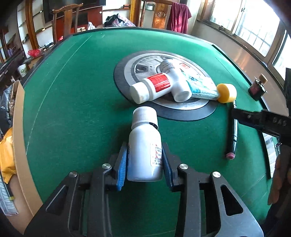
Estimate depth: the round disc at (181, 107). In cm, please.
17.3 cm

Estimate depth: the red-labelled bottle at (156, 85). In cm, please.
14.6 cm

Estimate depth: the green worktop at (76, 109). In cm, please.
15.2 cm

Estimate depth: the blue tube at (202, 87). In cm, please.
17.9 cm

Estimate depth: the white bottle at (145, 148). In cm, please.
9.4 cm

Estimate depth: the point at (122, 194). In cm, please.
10.2 cm

